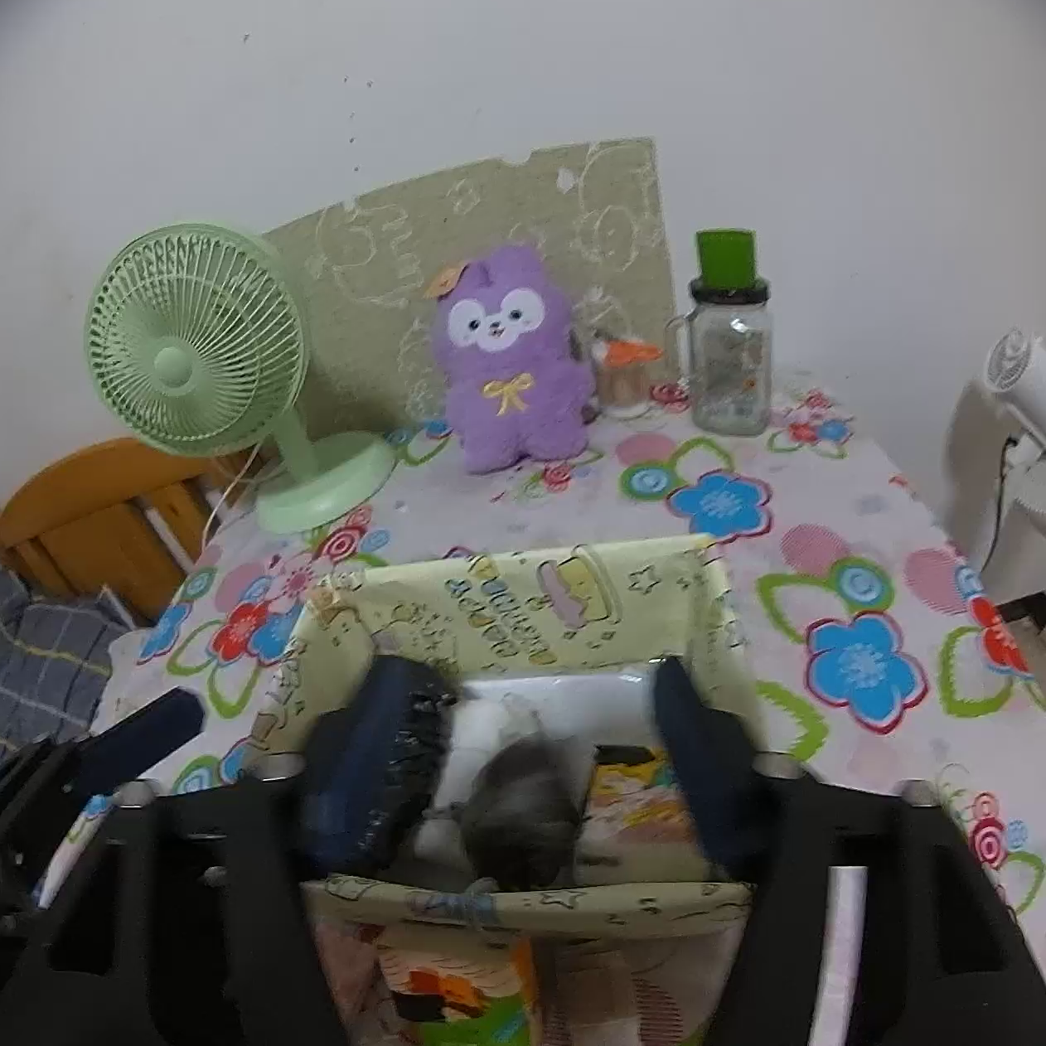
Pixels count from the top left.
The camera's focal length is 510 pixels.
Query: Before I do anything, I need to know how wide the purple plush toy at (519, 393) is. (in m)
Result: 0.123
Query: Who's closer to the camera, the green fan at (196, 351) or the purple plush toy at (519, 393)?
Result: green fan
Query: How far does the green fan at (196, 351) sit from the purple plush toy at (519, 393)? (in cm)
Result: 27.9
